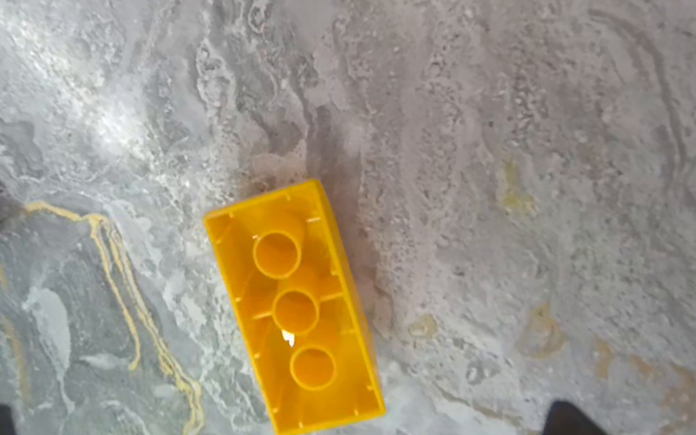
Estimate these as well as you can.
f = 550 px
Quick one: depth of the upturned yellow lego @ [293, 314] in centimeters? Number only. 15.8
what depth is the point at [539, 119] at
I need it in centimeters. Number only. 16.2
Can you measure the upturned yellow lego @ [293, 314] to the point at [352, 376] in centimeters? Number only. 2.4
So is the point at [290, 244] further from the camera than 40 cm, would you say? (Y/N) N.
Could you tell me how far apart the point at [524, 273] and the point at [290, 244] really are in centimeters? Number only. 7.1
